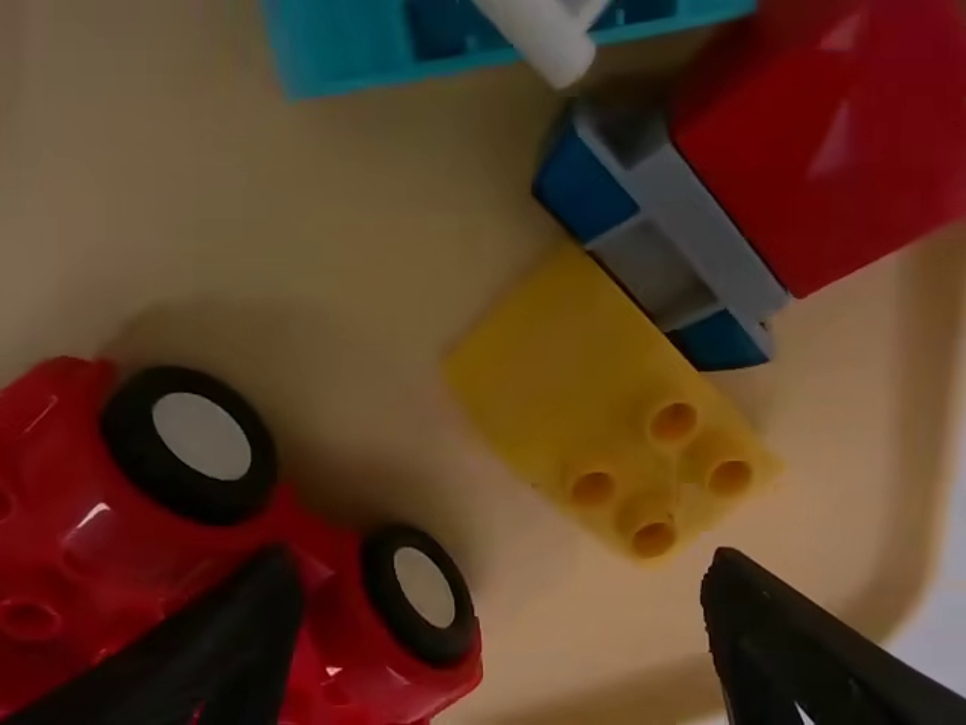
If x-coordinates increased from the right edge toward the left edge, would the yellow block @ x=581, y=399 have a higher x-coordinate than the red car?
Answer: no
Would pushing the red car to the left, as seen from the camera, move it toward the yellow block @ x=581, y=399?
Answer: no
